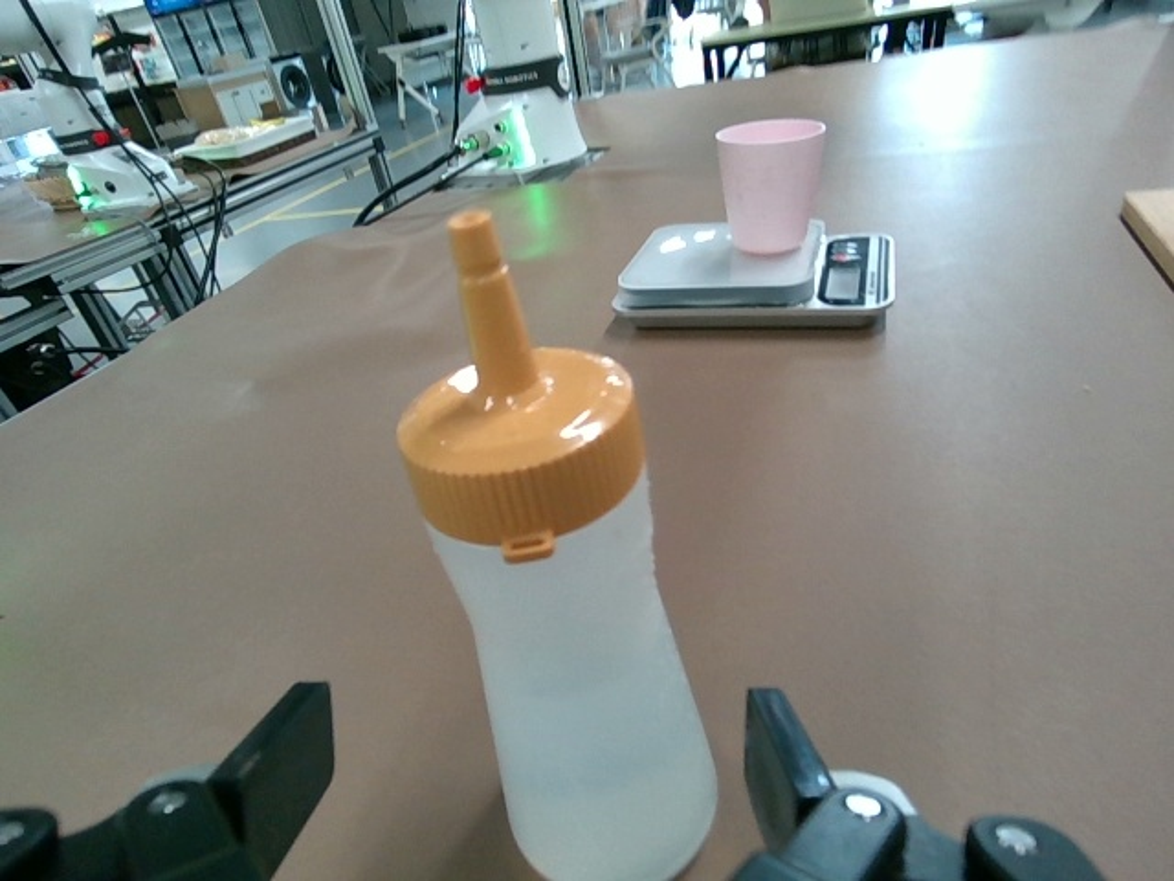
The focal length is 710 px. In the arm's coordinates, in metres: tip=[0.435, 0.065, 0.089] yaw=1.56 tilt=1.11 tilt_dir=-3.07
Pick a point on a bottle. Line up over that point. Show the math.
Bottle: at (523, 445)
Going straight down, the gripper lands at: (544, 702)
Offset right in the picture ≈ 0.009 m (as if seen from straight overhead; perspective puts the point's pixel left of the landing spot)
Offset up in the picture ≈ 0.010 m
Picture right, in the arm's axes = (cos(yaw), sin(yaw)) = (cos(1.56), sin(1.56)) = (0.011, 1.000)
Picture up, in the arm's axes = (-sin(yaw), cos(yaw)) = (-1.000, 0.011)
Move = offset right · picture right + offset up · picture up = 0.009 · (0.011, 1.000) + 0.010 · (-1.000, 0.011) = (-0.010, 0.009) m
Target = tip + move = (0.435, 0.065) + (-0.010, 0.009) = (0.425, 0.074) m
Length of the move = √((-0.010)² + 0.009²) = 0.013 m
Already lined up (within 0.02 m)? 0.013 < 0.02, so yes
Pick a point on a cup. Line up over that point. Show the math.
Cup: at (767, 156)
Going straight down, the gripper lands at: (544, 702)
Offset right in the picture ≈ 0.143 m
Offset up in the picture ≈ 0.405 m
Picture right, in the arm's axes = (cos(yaw), sin(yaw)) = (cos(1.56), sin(1.56)) = (0.011, 1.000)
Picture up, in the arm's axes = (-sin(yaw), cos(yaw)) = (-1.000, 0.011)
Move = offset right · picture right + offset up · picture up = 0.143 · (0.011, 1.000) + 0.405 · (-1.000, 0.011) = (-0.403, 0.147) m
Target = tip + move = (0.435, 0.065) + (-0.403, 0.147) = (0.032, 0.212) m
Length of the move = √((-0.403)² + 0.147²) = 0.429 m
Already lined up (within 0.02 m)? 0.429 ≥ 0.02, so no
